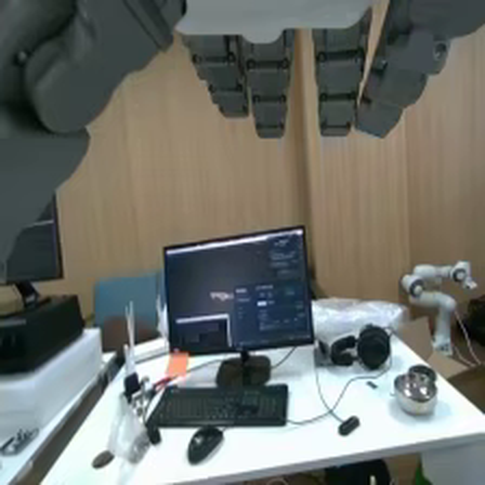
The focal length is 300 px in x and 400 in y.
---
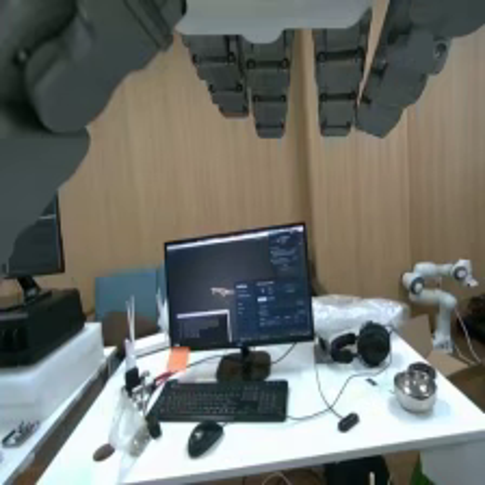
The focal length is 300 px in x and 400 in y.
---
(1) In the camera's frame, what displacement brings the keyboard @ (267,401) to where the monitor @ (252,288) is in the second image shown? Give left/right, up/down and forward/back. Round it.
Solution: Left: 4 cm, up: 25 cm, forward: 17 cm
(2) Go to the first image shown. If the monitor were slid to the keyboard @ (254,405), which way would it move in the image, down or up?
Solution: Down
